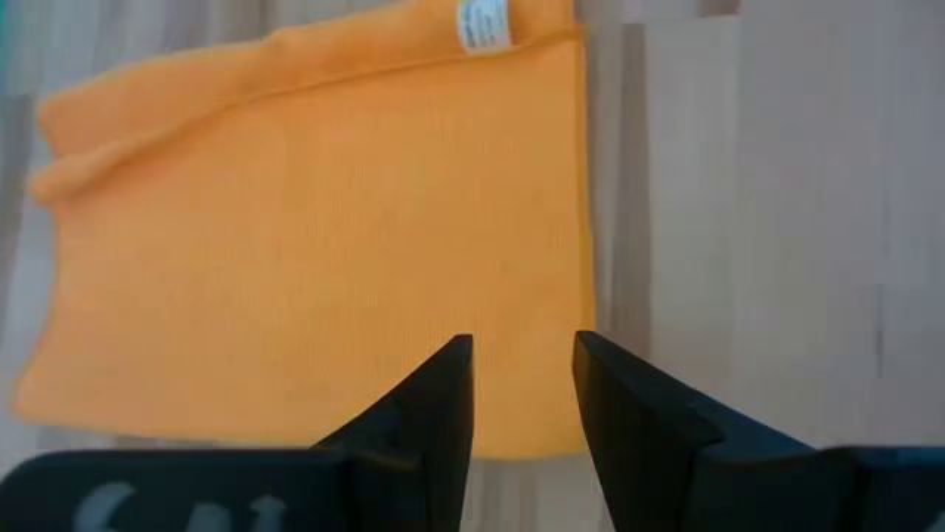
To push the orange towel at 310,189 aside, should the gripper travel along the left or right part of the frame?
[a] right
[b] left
b
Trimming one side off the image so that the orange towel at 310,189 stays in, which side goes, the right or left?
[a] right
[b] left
a
